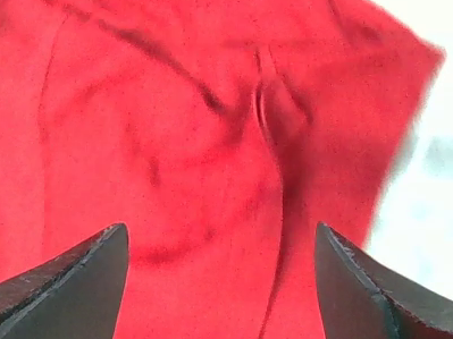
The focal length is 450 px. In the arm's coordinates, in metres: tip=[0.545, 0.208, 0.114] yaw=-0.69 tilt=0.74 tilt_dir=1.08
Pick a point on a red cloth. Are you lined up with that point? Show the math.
Red cloth: pixel (219, 100)
Where the gripper would land if it went straight down: (256, 190)
Error right in the image ≈ -0.020 m
Error up in the image ≈ 0.047 m
Image right, in the arm's axes = (cos(yaw), sin(yaw)) = (cos(-0.69), sin(-0.69)) = (0.771, -0.637)
Image up, in the arm's axes = (-sin(yaw), cos(yaw)) = (0.637, 0.771)
Move = error right × image right + error up × image up = -0.020 × (0.771, -0.637) + 0.047 × (0.637, 0.771) = (0.015, 0.049) m
Goal = tip + move = (0.545, 0.208) + (0.015, 0.049) = (0.560, 0.257) m
Length of the move = √(0.015² + 0.049²) = 0.051 m
Lined up (within 0.02 m)? 0.051 ≥ 0.02, so no
